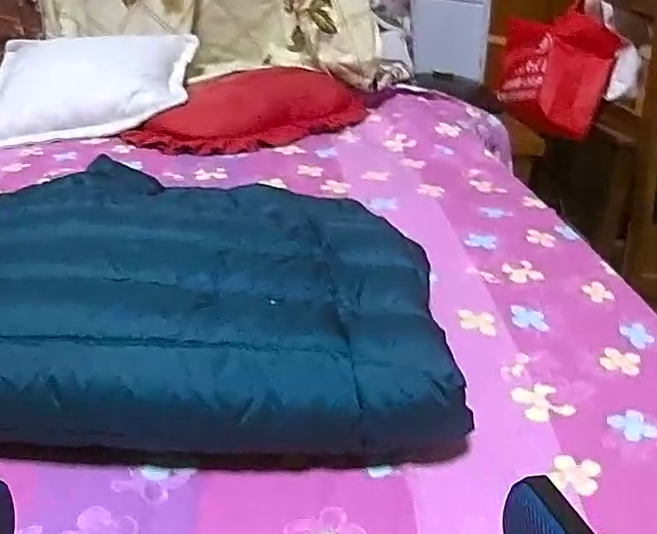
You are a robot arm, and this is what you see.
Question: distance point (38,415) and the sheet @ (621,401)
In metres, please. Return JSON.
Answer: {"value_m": 0.43}

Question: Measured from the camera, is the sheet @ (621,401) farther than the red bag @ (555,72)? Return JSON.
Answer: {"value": false}

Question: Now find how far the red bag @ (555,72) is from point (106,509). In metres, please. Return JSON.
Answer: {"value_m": 1.26}

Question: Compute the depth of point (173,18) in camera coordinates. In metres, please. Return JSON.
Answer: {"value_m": 1.17}

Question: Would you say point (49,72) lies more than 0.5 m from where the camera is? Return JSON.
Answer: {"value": true}

